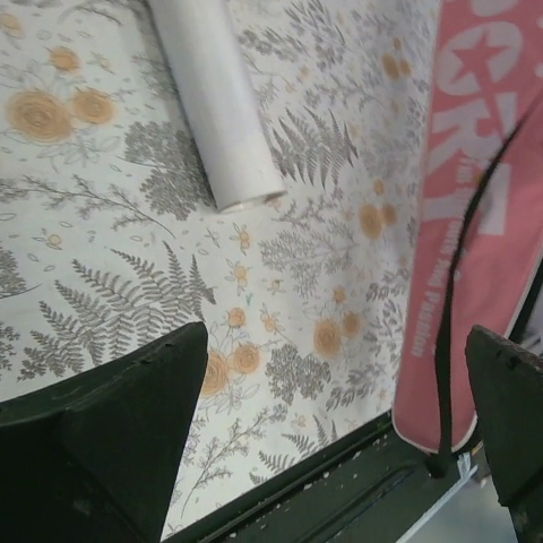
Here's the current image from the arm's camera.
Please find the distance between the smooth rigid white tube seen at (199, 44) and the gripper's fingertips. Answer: 32.8cm
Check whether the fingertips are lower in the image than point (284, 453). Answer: no
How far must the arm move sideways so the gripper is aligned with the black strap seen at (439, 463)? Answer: right by 10.3cm
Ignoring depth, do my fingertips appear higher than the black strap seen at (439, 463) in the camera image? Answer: yes
